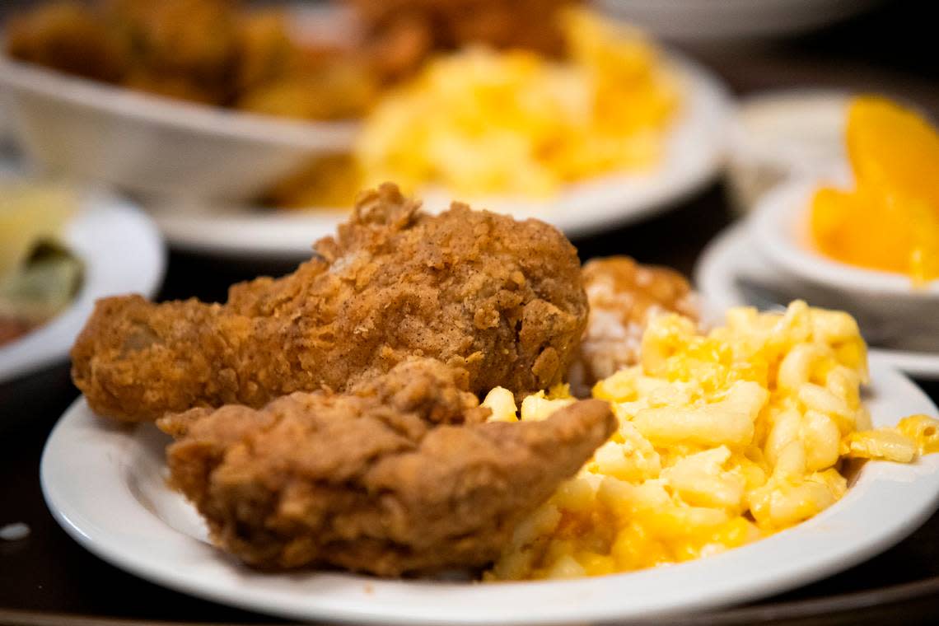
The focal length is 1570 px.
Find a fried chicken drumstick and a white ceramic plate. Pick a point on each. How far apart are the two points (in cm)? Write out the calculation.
Fried chicken drumstick: pixel (353, 316), depth ≈ 39.7 cm
White ceramic plate: pixel (562, 209), depth ≈ 57.4 cm
Gap in the image plane ≈ 7.5 cm
Depth gap = 57.4 − 39.7 = 17.7 cm
Straight-line distance = √(gap in the image plane² + depth gap²) = √(7.5² + 17.7²) = 19.2 cm
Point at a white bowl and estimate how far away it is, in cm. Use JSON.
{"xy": [784, 140], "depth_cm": 63.2}
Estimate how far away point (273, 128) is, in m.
0.589
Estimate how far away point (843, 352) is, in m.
0.416
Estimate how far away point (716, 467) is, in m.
0.383
